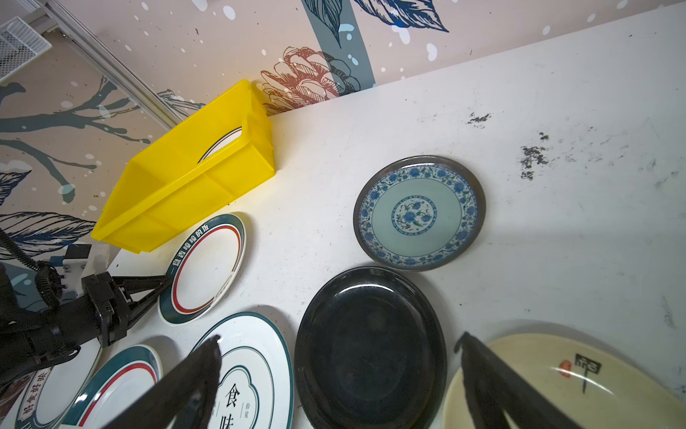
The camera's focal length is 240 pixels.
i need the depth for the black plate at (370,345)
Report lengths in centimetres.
Roughly 24.1 centimetres
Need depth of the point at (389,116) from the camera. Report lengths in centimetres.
Roughly 42.1 centimetres
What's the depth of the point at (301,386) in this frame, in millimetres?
Roughly 234 millimetres
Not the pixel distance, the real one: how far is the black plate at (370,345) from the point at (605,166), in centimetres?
Roughly 28.8 centimetres
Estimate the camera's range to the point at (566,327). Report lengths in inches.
Roughly 7.6 inches
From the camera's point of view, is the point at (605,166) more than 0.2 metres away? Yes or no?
Yes
